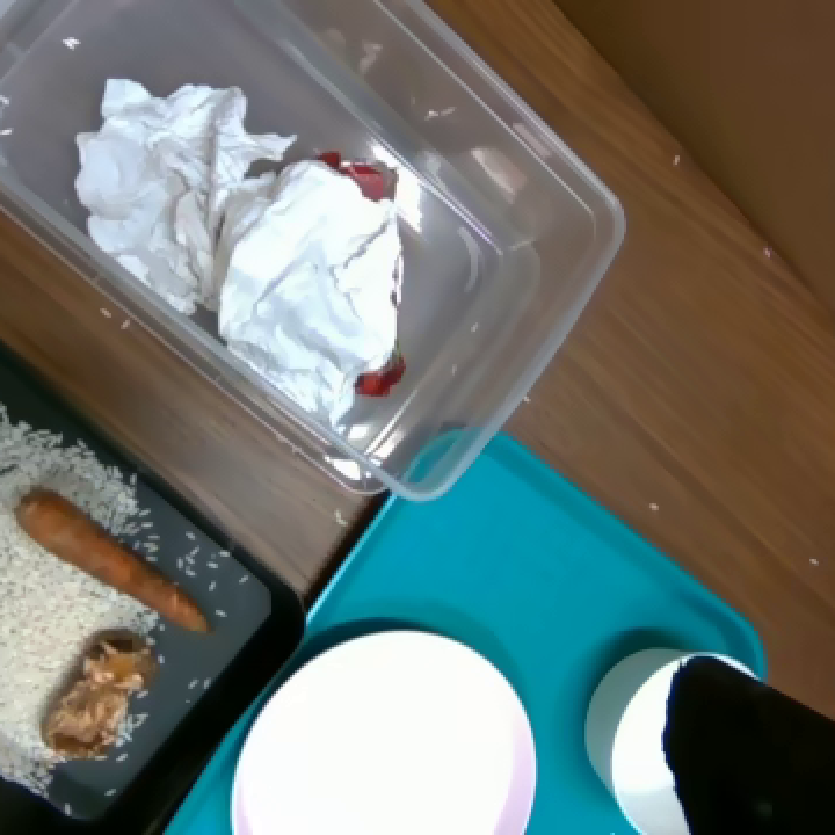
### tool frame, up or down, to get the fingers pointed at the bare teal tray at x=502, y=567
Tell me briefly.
Move the gripper down.

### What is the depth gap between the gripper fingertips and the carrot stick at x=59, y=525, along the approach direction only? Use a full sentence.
Ignoring sideways offset, the carrot stick at x=59, y=525 is ahead of the fingertips along the gripper's pointing direction by 9.8 inches.

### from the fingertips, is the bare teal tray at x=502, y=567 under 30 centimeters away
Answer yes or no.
No

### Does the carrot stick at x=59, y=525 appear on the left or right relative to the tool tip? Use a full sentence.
Relative to the gripper, the carrot stick at x=59, y=525 is on the left.

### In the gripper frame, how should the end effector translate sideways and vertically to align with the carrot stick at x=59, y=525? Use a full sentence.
It's 5.1 inches to the left and 5.7 inches down in the gripper's frame.

